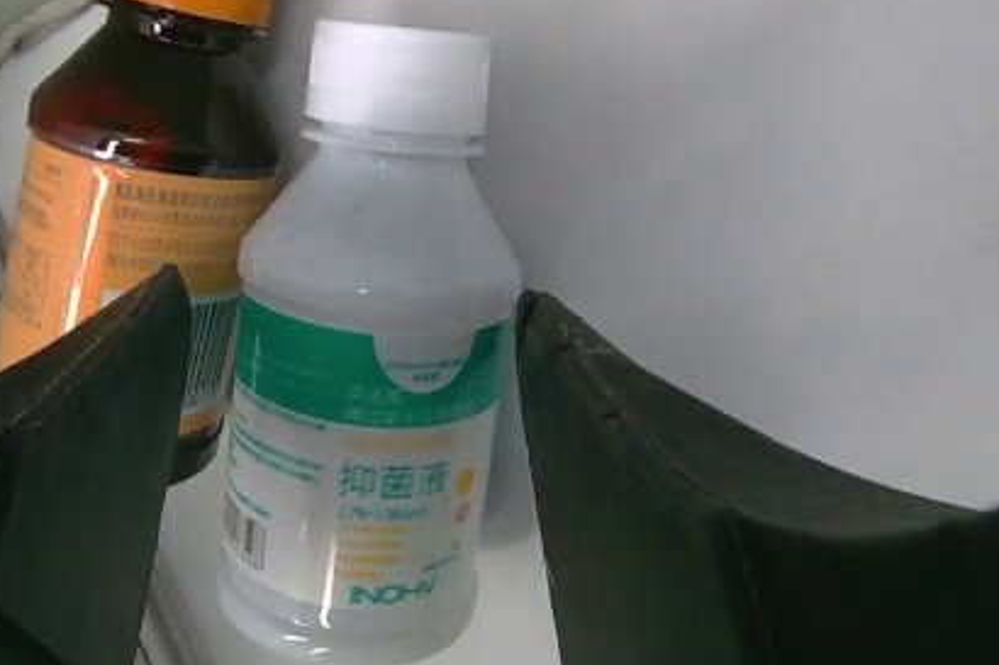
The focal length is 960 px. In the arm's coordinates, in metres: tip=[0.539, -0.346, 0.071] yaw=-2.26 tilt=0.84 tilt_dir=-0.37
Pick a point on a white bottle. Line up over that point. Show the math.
White bottle: at (381, 271)
Where the gripper would land: (338, 312)
Gap right in the image ≈ 0.009 m
Gap up in the image ≈ 0.008 m
Image right, in the arm's axes = (cos(yaw), sin(yaw)) = (cos(-2.26), sin(-2.26)) = (-0.636, -0.772)
Image up, in the arm's axes = (-sin(yaw), cos(yaw)) = (0.772, -0.636)
Move = gap right · image right + gap up · image up = 0.009 · (-0.636, -0.772) + 0.008 · (0.772, -0.636) = (0.000, -0.012) m
Goal = tip + move = (0.539, -0.346) + (0.000, -0.012) = (0.539, -0.358) m
Length of the move = √(0.000² + (-0.012)²) = 0.012 m
Lined up before moving (within 0.02 m)? 0.012 < 0.02, so yes
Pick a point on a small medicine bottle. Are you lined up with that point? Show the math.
Small medicine bottle: at (154, 154)
Where the gripper would land: (338, 312)
Gap right in the image ≈ -0.029 m
Gap up in the image ≈ 0.024 m
Image right, in the arm's axes = (cos(yaw), sin(yaw)) = (cos(-2.26), sin(-2.26)) = (-0.636, -0.772)
Image up, in the arm's axes = (-sin(yaw), cos(yaw)) = (0.772, -0.636)
Move = gap right · image right + gap up · image up = -0.029 · (-0.636, -0.772) + 0.024 · (0.772, -0.636) = (0.037, 0.007) m
Goal = tip + move = (0.539, -0.346) + (0.037, 0.007) = (0.576, -0.339) m
Length of the move = √(0.037² + 0.007²) = 0.038 m
Lined up (within 0.02 m)? 0.038 ≥ 0.02, so no
